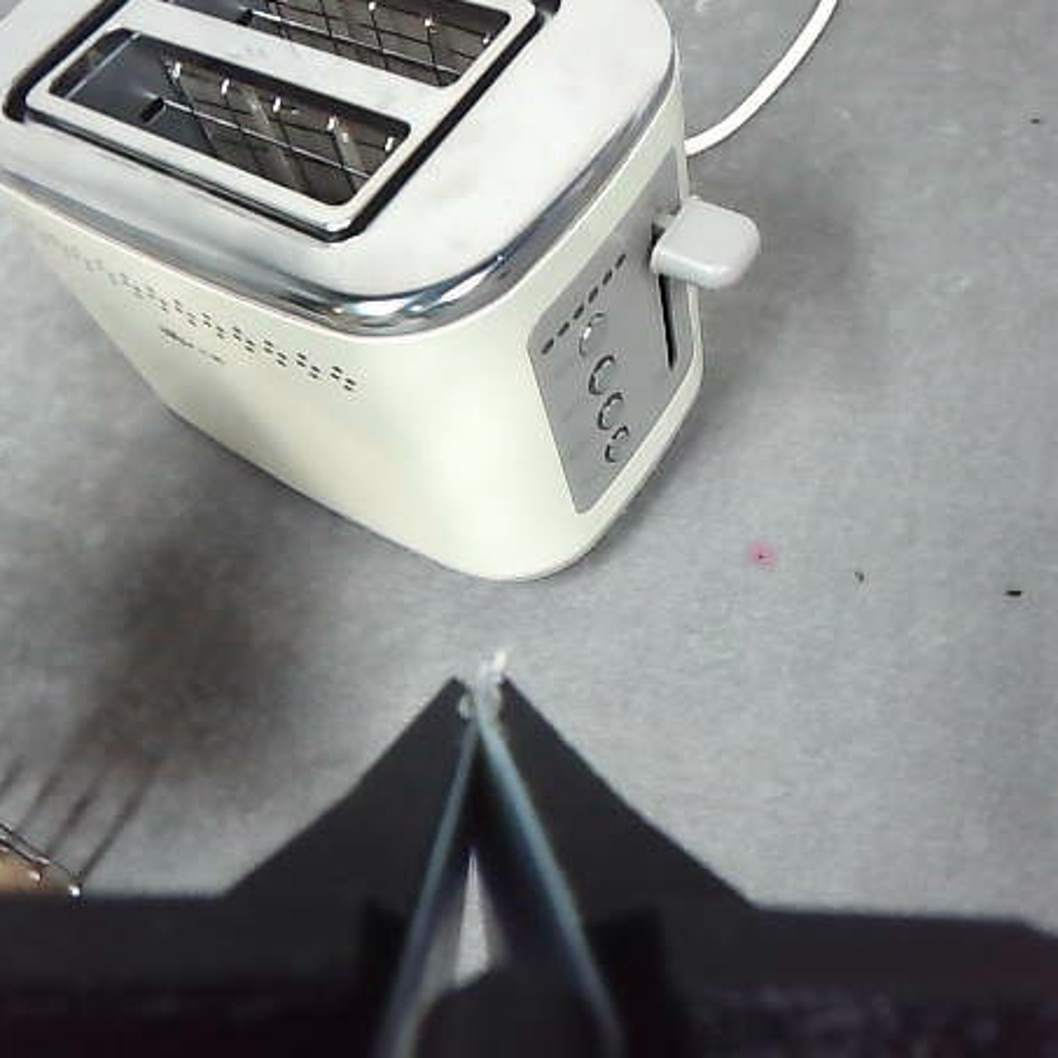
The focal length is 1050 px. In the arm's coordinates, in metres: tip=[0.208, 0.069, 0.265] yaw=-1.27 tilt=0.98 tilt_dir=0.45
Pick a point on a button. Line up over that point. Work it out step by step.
Button: at (603, 374)
Going straight down, the gripper lands at: (655, 1009)
Error right in the picture ≈ 0.005 m (as if seen from straight overhead; perspective puts the point's pixel left of the landing spot)
Error up in the picture ≈ 0.174 m
Picture right, in the arm's axes = (cos(yaw), sin(yaw)) = (cos(-1.27), sin(-1.27)) = (0.296, -0.955)
Picture up, in the arm's axes = (-sin(yaw), cos(yaw)) = (0.955, 0.296)
Move = error right × picture right + error up × picture up = 0.005 × (0.296, -0.955) + 0.174 × (0.955, 0.296) = (0.168, 0.047) m
Goal = tip + move = (0.208, 0.069) + (0.168, 0.047) = (0.376, 0.116) m
Length of the move = √(0.168² + 0.047²) = 0.174 m
Already lined up (within 0.02 m)? 0.174 ≥ 0.02, so no
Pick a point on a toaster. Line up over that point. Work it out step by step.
Toaster: at (365, 241)
Going straight down, the gripper lands at: (655, 1009)
Error right in the picture ≈ -0.054 m
Error up in the picture ≈ 0.168 m
Picture right, in the arm's axes = (cos(yaw), sin(yaw)) = (cos(-1.27), sin(-1.27)) = (0.296, -0.955)
Picture up, in the arm's axes = (-sin(yaw), cos(yaw)) = (0.955, 0.296)
Move = error right × picture right + error up × picture up = -0.054 × (0.296, -0.955) + 0.168 × (0.955, 0.296) = (0.144, 0.101) m
Goal = tip + move = (0.208, 0.069) + (0.144, 0.101) = (0.352, 0.170) m
Length of the move = √(0.144² + 0.101²) = 0.176 m
Already lined up (within 0.02 m)? 0.176 ≥ 0.02, so no
